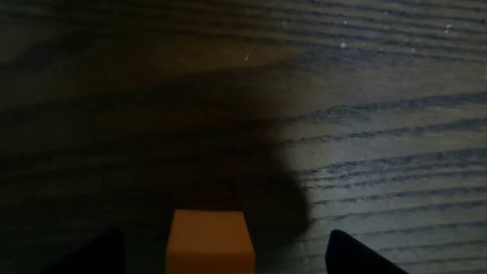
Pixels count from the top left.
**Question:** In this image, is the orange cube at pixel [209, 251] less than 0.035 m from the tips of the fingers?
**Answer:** Yep.

